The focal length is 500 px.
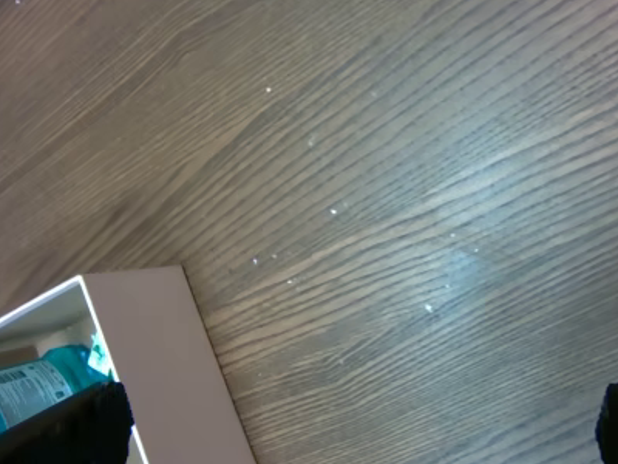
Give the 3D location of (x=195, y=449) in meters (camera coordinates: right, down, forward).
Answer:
(-0.076, 0.148, 0.351)

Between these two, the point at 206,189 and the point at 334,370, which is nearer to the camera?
the point at 334,370

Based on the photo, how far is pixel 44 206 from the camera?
494 millimetres

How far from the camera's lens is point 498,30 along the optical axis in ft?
1.062

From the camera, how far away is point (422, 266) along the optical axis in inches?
13.58

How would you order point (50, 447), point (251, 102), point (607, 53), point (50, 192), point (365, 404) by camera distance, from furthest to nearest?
point (50, 192) → point (251, 102) → point (365, 404) → point (607, 53) → point (50, 447)

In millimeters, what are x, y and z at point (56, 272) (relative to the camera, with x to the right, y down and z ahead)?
(-232, 38, 487)

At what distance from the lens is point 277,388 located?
0.392 m

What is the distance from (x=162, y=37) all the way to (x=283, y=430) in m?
0.338

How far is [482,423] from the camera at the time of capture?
0.328m

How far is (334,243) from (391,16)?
0.169 metres

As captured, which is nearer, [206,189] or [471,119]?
[471,119]

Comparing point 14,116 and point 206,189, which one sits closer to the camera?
point 206,189

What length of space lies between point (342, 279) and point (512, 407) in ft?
0.476

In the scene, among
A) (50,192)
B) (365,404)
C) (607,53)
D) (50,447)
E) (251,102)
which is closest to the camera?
(50,447)

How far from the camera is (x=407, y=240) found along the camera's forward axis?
35.0 cm

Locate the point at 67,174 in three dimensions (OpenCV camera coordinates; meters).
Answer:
(-0.220, -0.053, 0.482)

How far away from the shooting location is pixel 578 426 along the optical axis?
30.3 centimetres

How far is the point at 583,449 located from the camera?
0.989 ft

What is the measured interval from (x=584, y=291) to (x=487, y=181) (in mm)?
94

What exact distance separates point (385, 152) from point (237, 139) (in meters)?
0.124

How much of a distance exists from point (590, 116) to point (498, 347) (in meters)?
0.160

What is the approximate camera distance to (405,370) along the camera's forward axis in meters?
0.350
